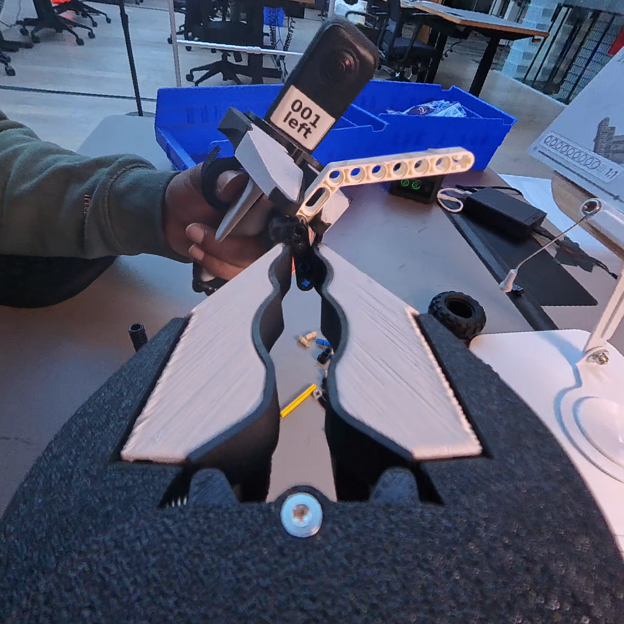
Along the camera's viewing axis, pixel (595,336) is 33.7 centimeters out.
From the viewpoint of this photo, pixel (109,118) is 65.5 centimeters away.
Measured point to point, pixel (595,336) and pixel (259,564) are 39.0 centimeters apart.
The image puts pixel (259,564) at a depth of 5.0 centimeters.
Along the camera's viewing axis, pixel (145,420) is 7.0 centimeters out.
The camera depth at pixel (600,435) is 30.8 centimeters.
